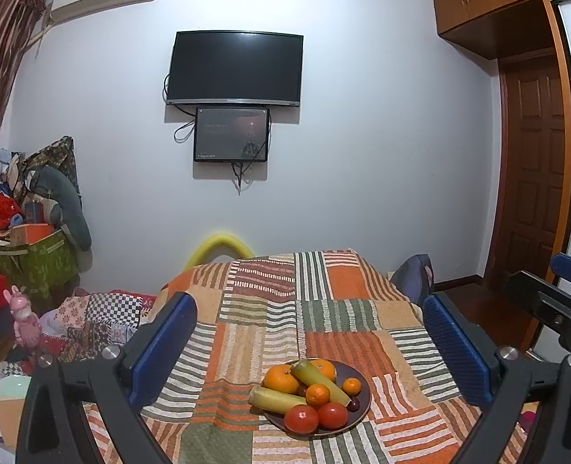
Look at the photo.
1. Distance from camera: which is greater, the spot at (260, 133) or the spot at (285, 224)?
the spot at (285, 224)
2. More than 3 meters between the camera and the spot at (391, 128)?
no
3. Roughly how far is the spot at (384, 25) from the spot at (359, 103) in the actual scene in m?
0.64 meters
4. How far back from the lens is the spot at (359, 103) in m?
1.47 meters
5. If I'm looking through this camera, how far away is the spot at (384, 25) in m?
1.35 meters
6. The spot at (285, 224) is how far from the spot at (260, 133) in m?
0.54 meters
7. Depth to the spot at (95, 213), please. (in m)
1.36 meters
